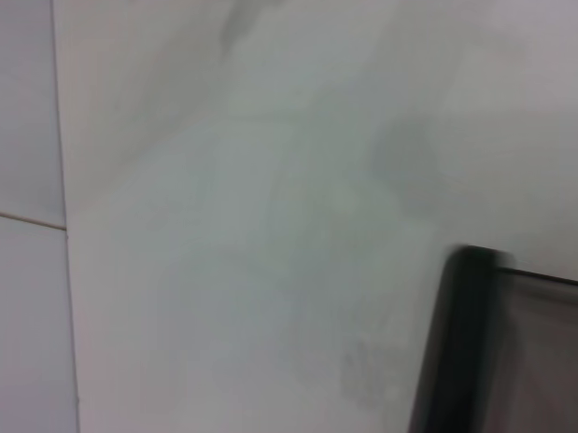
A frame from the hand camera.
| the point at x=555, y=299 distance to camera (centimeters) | 23.5 |
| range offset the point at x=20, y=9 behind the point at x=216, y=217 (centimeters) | 16.6 |
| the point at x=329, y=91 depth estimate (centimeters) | 32.9 |
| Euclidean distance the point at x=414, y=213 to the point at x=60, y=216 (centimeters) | 30.6 |
